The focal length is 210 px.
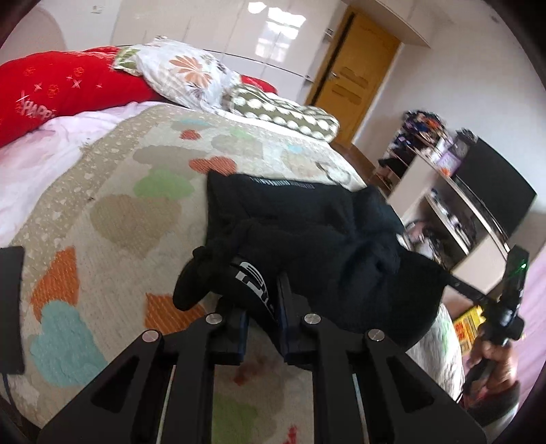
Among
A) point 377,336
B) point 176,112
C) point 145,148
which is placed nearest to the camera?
point 377,336

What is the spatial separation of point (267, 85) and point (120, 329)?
1358 millimetres

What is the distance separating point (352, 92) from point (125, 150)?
9.958 ft

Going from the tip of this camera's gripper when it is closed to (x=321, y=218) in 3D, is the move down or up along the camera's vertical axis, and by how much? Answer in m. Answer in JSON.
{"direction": "up", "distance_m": 0.042}

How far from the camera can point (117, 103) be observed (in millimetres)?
459

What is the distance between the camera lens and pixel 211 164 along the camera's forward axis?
1.230ft

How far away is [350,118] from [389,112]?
61.8 cm

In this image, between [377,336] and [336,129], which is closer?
[377,336]

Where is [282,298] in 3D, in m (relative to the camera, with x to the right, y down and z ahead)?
(0.009, 0.035, 0.094)

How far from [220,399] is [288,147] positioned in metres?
0.574

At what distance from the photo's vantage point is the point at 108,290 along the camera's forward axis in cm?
15.8

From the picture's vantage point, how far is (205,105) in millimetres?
572

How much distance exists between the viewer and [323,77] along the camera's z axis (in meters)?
2.228

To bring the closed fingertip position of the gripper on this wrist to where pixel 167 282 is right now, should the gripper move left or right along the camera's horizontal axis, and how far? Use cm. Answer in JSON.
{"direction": "left", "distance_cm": 9.5}

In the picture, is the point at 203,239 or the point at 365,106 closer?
the point at 203,239

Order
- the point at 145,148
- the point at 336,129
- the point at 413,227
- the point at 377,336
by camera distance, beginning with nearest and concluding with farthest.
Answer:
the point at 377,336 < the point at 145,148 < the point at 336,129 < the point at 413,227

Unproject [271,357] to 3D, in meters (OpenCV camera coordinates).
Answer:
(0.009, 0.127, 0.170)

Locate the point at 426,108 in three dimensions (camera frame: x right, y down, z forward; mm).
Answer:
(1887, -1318, 1589)

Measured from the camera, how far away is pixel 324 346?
0.204ft

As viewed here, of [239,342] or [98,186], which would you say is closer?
[239,342]

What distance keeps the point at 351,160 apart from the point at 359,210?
2636mm

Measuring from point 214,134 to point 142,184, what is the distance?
24.2cm

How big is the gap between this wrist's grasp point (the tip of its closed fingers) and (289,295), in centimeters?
3.6

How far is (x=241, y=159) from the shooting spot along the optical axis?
423mm

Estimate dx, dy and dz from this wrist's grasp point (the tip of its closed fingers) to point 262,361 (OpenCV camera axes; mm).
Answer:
(0, 93, 34)

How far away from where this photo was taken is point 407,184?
1.411 metres

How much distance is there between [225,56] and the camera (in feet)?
4.961
